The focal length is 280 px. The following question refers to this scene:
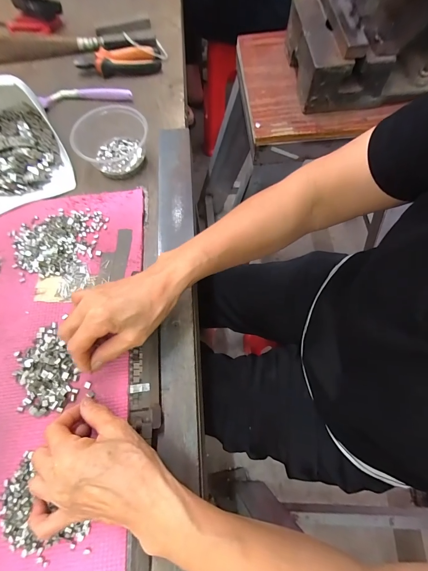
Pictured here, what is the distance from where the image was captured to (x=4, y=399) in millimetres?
311

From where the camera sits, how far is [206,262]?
0.29m

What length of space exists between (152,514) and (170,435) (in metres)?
0.09

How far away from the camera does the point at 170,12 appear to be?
576 mm

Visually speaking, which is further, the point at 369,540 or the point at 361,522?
the point at 369,540

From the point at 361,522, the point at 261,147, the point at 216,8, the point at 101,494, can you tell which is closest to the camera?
the point at 101,494

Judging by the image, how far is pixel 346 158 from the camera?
0.978 feet

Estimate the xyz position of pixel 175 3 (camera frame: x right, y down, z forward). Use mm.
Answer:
(-81, -588, 589)

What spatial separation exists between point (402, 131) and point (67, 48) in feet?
1.99

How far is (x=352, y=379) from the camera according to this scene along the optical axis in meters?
0.32

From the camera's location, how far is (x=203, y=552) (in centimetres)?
21.5

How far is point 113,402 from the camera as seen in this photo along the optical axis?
12.06 inches

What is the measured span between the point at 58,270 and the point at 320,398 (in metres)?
0.39

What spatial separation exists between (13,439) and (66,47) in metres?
0.65

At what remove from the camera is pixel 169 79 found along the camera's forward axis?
511mm

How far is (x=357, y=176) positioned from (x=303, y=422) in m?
0.34

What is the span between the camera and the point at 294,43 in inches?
20.12

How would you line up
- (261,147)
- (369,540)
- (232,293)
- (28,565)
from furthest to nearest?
(369,540) → (232,293) → (261,147) → (28,565)

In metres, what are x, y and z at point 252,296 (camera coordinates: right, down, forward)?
(0.082, 0.023, 0.599)

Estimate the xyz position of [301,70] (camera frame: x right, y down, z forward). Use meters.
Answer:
(0.155, -0.381, 0.500)

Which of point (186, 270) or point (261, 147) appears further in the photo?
point (261, 147)

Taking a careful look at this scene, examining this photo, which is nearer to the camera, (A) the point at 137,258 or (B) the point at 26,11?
(A) the point at 137,258

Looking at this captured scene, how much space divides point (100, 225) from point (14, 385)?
21.6 cm
